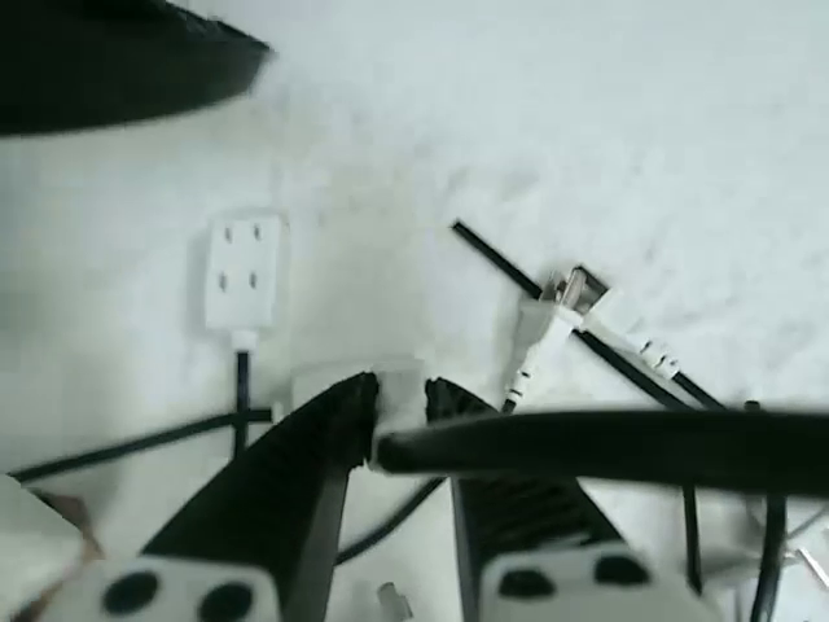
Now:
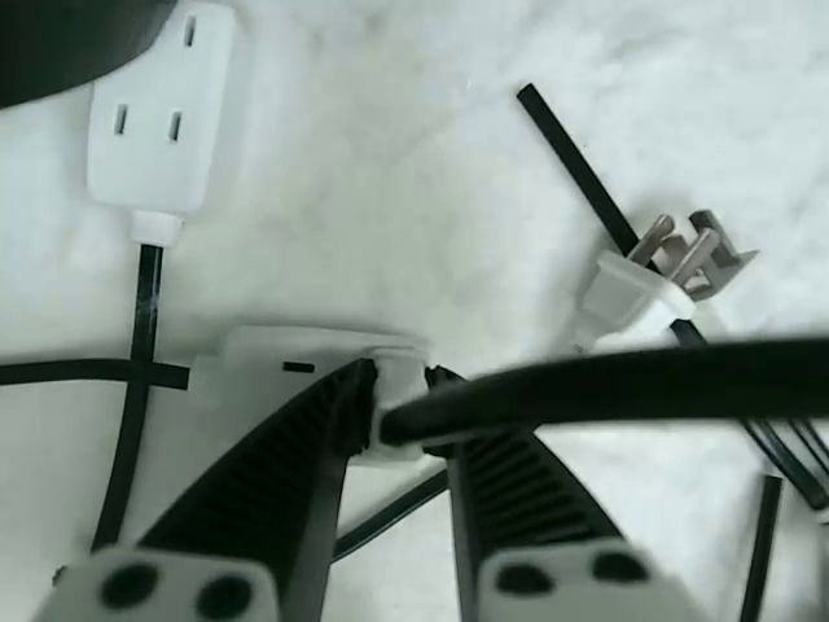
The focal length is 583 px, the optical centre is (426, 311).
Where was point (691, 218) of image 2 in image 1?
[575, 276]
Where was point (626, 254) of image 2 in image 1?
[537, 299]
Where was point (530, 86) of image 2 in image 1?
[458, 223]
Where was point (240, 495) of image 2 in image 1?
on the gripper
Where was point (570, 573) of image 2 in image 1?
on the gripper
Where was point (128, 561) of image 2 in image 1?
on the gripper
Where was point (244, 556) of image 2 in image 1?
on the gripper
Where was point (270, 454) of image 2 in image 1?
on the gripper
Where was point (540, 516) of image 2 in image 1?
on the gripper
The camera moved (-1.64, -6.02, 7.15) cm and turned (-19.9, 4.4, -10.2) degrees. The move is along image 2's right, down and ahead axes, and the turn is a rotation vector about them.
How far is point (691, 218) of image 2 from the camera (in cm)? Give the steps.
Same point in image 1: (575, 276)
Lens distortion: small
Corrected for the turn = (575, 276) rotated by (19.9, -4.4, 10.2) degrees = (560, 89)
Parallax in x = 560 − 691 = -131 px
Pixels from centre = 560 − 426 = 134 px
Depth = (focal length × move right − pixels from centre × move ahead) / parallax = (583 × (-1.64) − 134 × 7.15) / (-131) = (-956.12 − 958.1) / (-131) = -1914.22 / (-131) = 14.6 cm
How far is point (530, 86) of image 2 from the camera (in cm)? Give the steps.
Same point in image 1: (458, 223)
Lens distortion: small
Corrected for the turn = (458, 223) rotated by (19.9, -4.4, 10.2) degrees = (451, 0)
Parallax in y = 0 − 86 = -86 px
Pixels from centre = 0 − 311 = -311 px
Depth = (focal length × move down − pixels from centre × move ahead) / parallax = (583 × (-6.02) − (-311) × 7.15) / (-86) = (-3509.66 − (-2223.65)) / (-86) = -1286.01 / (-86) = 15.0 cm
